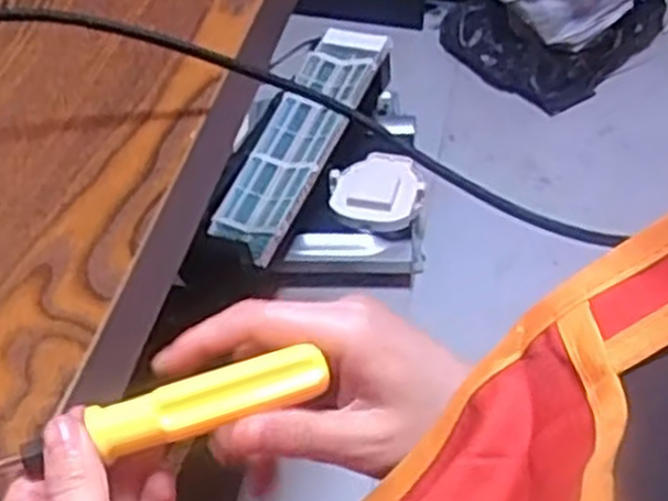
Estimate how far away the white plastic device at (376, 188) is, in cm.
130.2
